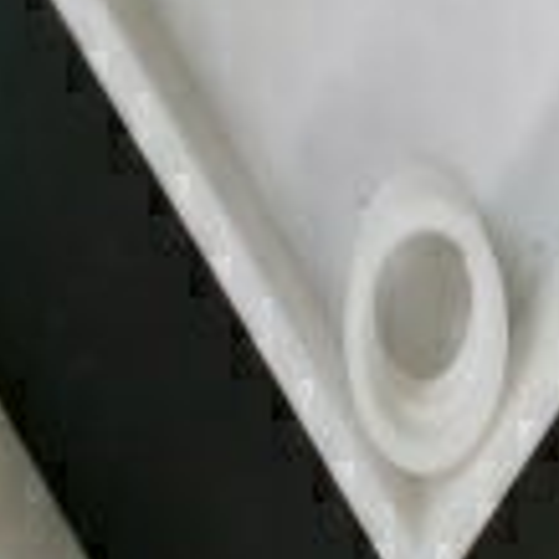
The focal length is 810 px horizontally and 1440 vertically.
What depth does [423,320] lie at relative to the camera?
18.5cm

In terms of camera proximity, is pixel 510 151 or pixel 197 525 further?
pixel 197 525

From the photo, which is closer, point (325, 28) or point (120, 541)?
point (325, 28)

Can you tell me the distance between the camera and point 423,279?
0.603 ft

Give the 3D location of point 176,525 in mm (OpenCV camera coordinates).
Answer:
(-24, 33, 198)

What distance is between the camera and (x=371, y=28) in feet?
0.579

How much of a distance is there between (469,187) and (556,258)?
2.2 cm

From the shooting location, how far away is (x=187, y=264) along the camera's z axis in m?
0.190

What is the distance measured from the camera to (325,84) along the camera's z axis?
0.179 metres

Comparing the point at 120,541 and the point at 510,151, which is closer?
the point at 510,151

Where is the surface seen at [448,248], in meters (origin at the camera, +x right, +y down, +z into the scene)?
(0.038, -0.004, 0.182)

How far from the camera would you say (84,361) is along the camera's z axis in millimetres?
195

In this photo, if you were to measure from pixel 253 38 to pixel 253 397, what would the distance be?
0.046 m

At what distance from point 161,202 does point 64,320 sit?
28mm

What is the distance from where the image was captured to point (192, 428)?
0.195 meters

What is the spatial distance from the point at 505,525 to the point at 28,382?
0.113m

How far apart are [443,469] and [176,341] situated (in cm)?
6.6

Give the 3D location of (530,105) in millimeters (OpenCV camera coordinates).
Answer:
(55, -22, 175)

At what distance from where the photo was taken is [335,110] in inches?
7.08

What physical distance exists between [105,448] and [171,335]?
0.074ft

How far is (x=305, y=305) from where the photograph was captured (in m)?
0.176
